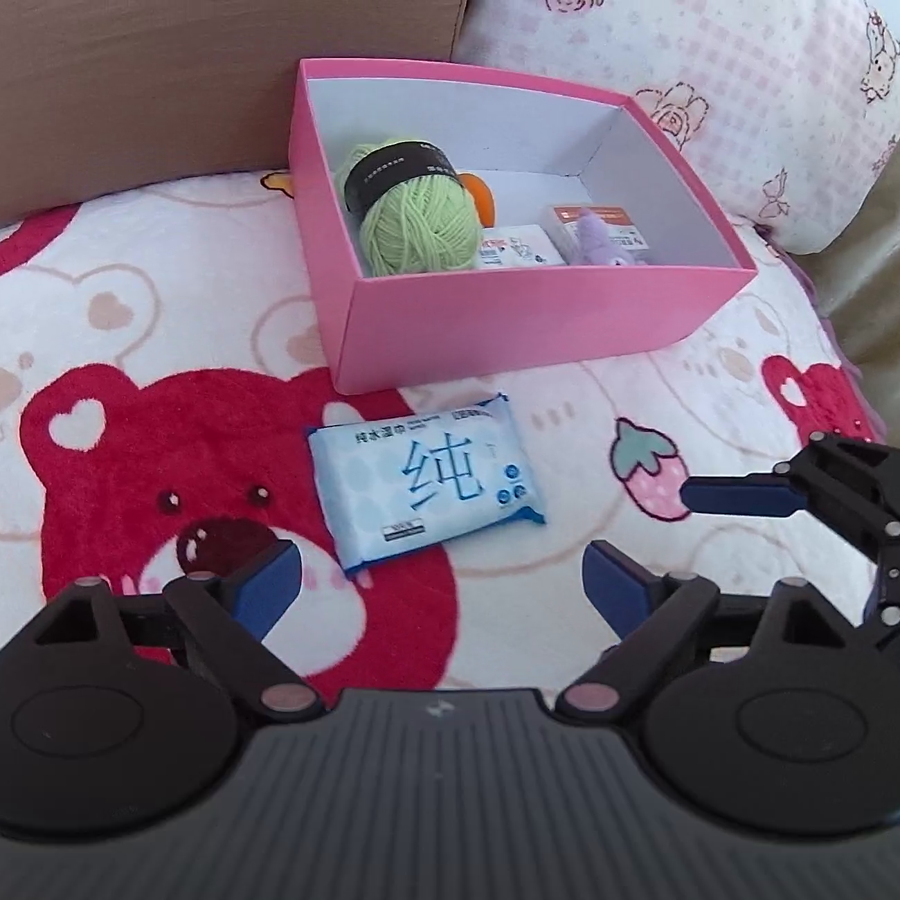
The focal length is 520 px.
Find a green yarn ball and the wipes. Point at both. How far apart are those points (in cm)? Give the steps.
Green yarn ball: pixel (419, 222), depth ≈ 28.7 cm
Wipes: pixel (426, 478), depth ≈ 27.9 cm
Gap across the image ≈ 14.8 cm
Depth gap = 28.7 − 27.9 = 0.8 cm
Straight-line distance = √(gap across the image² + depth gap²) = √(14.8² + 0.8²) = 14.8 cm
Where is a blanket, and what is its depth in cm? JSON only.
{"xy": [156, 361], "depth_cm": 27.7}
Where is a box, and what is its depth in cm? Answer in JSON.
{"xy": [529, 326], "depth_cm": 28.8}
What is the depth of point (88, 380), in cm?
26.1
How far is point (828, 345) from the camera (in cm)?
47.1
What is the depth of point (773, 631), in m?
0.068
